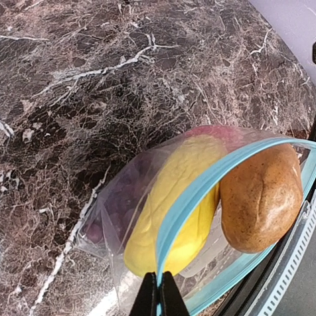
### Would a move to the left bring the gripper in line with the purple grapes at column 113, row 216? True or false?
true

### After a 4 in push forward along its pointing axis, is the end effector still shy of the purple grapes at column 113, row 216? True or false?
true

